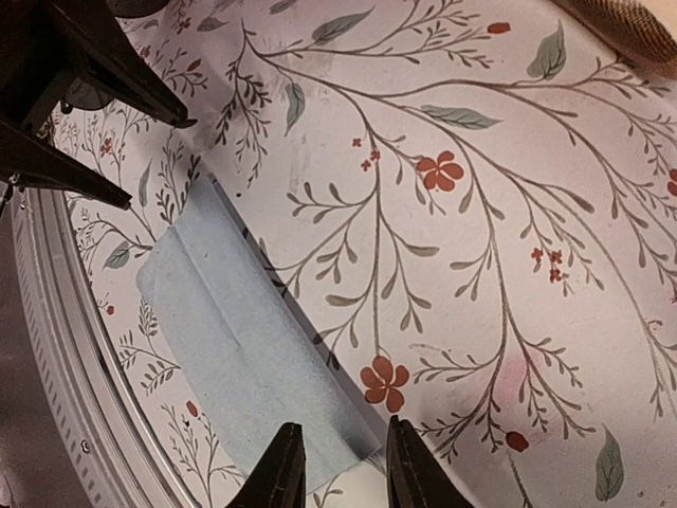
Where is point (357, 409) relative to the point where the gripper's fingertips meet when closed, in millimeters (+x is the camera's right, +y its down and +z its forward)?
(4, 2, 24)

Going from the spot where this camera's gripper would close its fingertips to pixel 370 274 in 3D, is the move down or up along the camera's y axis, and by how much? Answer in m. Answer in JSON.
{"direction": "up", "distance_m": 0.045}

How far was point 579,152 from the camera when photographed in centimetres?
9.7

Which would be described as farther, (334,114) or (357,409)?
(334,114)

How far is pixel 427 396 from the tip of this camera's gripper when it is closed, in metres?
0.03

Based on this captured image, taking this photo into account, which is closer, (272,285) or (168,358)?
(272,285)

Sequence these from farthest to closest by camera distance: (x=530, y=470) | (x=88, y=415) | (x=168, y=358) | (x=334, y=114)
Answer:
(x=88, y=415)
(x=168, y=358)
(x=334, y=114)
(x=530, y=470)

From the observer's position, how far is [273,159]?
147 mm

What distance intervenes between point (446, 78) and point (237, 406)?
0.15 meters

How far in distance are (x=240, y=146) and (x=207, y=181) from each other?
2.4 cm

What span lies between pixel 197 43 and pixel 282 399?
0.21 metres

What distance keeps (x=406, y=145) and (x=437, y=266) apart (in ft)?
0.14

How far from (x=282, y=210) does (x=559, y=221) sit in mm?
101

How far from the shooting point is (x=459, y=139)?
115mm

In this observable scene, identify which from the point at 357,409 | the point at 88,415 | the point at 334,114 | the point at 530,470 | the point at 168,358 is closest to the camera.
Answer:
the point at 530,470

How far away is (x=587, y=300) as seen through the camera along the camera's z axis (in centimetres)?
9.1

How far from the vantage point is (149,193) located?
18.3 centimetres

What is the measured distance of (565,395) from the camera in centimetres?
9.0

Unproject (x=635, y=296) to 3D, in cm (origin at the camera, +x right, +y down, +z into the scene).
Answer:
(9.1, 1.4, 8.5)

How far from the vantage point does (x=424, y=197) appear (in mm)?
118

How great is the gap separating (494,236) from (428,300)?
2.9 cm

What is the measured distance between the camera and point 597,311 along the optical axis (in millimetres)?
90

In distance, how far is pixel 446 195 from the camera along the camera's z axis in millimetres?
115

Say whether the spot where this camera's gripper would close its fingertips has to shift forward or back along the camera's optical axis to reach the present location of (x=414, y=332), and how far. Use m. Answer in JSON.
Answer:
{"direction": "forward", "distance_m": 0.020}

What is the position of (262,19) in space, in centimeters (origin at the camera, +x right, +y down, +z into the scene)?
(-4.3, -12.8, 16.8)

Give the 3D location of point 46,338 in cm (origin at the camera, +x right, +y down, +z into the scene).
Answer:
(-24.5, 7.2, 22.6)
